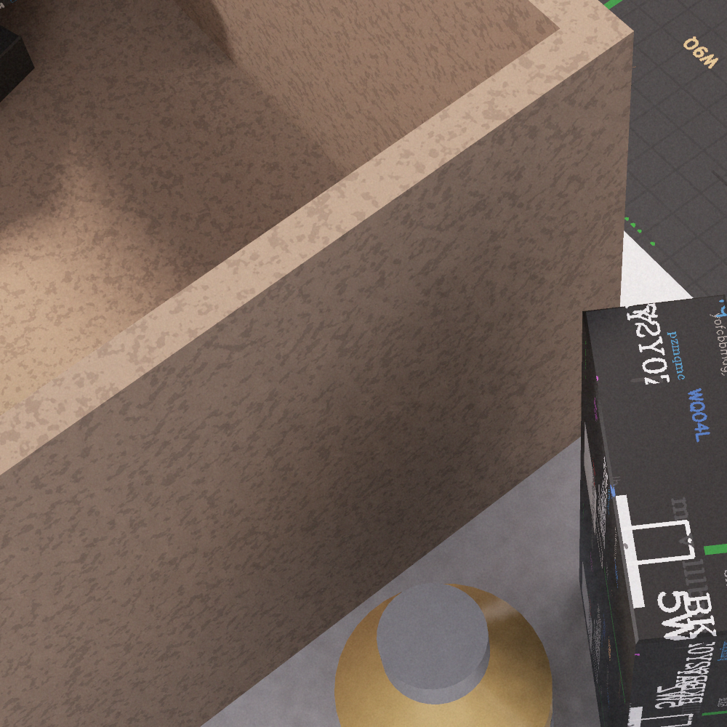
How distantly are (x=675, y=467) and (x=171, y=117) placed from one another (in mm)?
369

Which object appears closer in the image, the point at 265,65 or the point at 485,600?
the point at 485,600

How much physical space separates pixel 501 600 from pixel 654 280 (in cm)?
20.5

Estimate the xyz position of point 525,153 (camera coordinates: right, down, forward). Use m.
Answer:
(0.044, -0.057, 0.459)

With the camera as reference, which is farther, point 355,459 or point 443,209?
point 355,459

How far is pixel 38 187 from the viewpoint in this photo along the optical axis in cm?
71.6

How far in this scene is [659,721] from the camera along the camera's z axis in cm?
45.6

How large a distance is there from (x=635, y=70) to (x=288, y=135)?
86.9cm

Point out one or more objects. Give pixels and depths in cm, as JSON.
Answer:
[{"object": "bottle", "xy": [444, 664], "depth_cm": 45.4}]

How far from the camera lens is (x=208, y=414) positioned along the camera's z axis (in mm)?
449

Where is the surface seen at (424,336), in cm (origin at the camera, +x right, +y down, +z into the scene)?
(1.8, -0.8, 49.7)

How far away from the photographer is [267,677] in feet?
1.987

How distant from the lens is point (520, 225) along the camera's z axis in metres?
0.486

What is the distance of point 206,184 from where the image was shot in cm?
70.8

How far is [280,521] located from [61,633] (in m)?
0.077

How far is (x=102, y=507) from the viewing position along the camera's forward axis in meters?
0.448

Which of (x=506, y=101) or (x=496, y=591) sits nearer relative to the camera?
(x=506, y=101)

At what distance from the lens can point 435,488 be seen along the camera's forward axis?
58.3 centimetres
